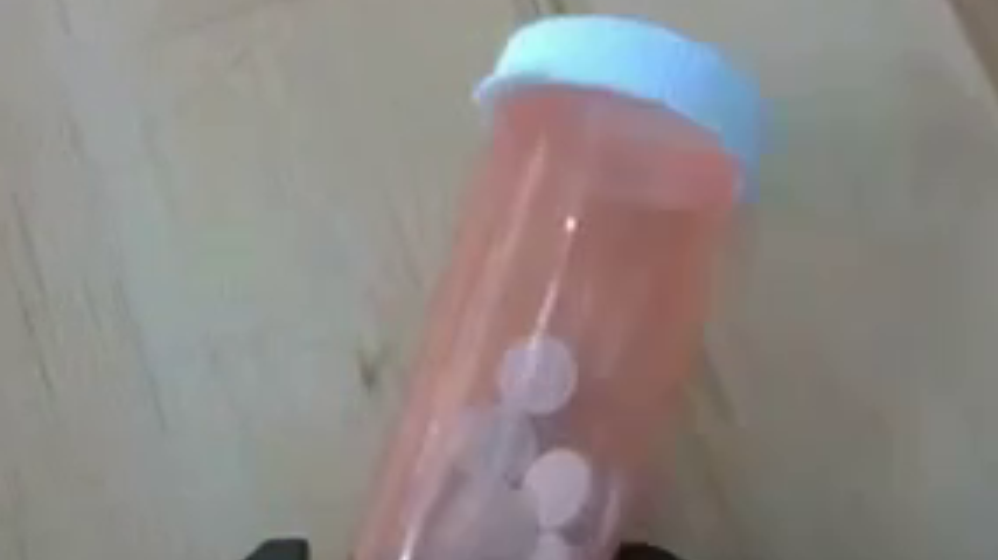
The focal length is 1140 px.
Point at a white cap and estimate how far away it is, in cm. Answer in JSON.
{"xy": [597, 54], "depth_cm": 9.7}
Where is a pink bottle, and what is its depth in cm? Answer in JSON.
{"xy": [583, 274], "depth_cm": 10.0}
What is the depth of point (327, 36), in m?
0.128
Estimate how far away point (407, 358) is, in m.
0.119
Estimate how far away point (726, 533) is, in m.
0.113
